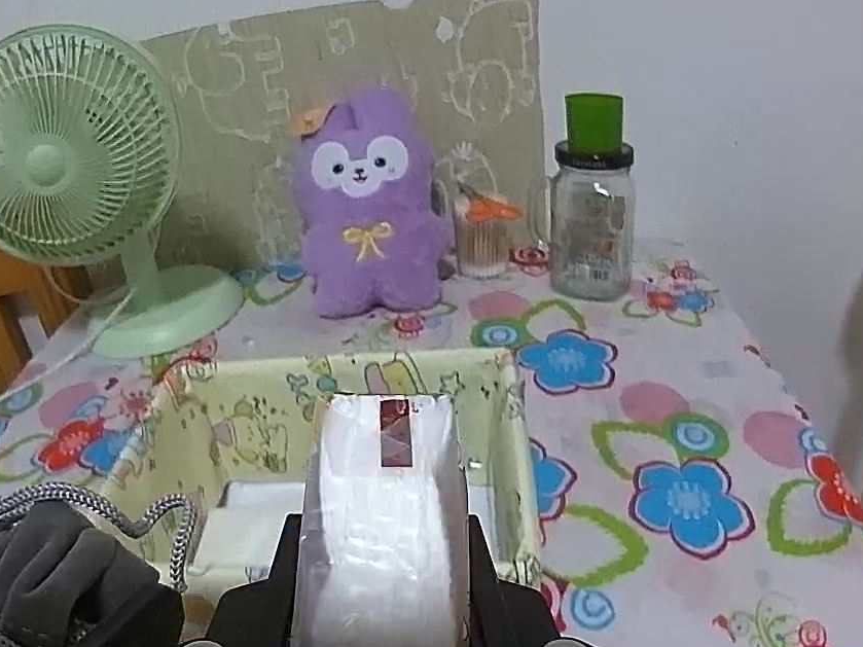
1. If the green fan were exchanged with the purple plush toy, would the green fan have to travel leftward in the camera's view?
no
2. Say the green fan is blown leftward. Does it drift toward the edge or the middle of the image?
the edge
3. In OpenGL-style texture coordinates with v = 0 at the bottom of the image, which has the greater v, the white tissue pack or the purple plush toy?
the purple plush toy
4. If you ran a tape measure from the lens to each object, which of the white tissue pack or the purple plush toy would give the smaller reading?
the white tissue pack
